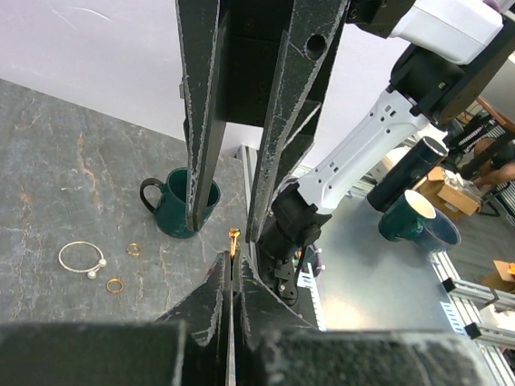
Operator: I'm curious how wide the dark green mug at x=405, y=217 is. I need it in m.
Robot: Somewhere near 0.09 m.
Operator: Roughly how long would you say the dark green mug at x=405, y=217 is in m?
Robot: It's 0.13 m long.
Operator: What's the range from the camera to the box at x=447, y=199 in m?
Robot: The depth is 2.85 m.
